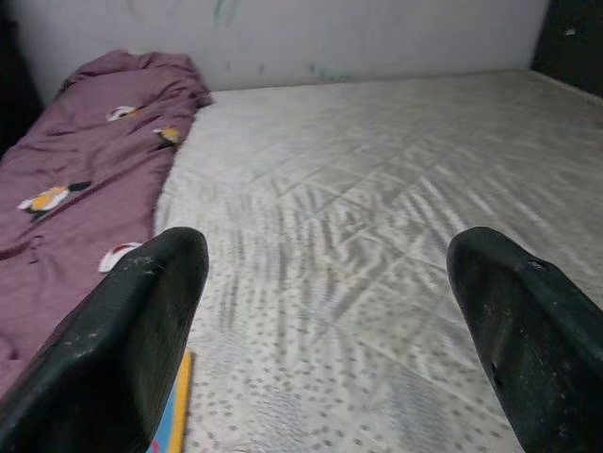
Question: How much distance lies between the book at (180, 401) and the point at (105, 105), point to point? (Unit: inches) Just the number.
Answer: 37.0

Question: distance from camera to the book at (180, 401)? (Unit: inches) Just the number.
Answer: 16.4

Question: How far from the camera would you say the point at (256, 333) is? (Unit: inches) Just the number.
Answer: 19.3

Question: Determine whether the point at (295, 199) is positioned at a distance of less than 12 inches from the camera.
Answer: no

